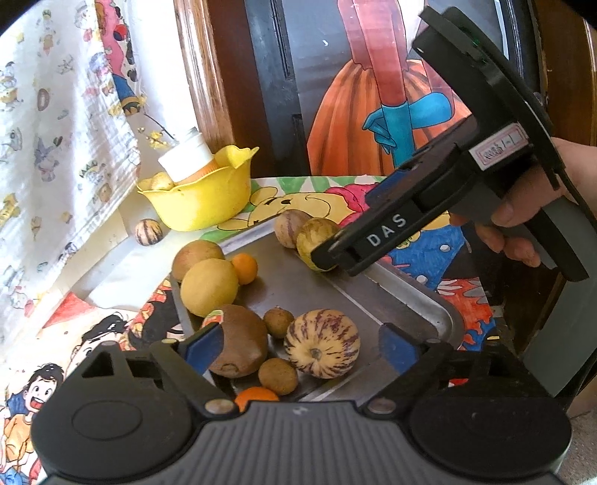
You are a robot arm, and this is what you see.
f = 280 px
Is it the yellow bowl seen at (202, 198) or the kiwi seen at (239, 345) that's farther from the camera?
The yellow bowl is more distant.
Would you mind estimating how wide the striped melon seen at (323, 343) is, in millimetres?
51 millimetres wide.
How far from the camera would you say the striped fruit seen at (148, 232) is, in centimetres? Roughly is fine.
It's 42 centimetres away.
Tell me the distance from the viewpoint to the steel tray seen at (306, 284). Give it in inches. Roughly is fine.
Estimated at 11 inches.
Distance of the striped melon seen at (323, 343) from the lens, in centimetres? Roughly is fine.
It's 17 centimetres away.
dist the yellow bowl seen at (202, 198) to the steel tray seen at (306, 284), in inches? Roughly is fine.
It's about 8 inches.
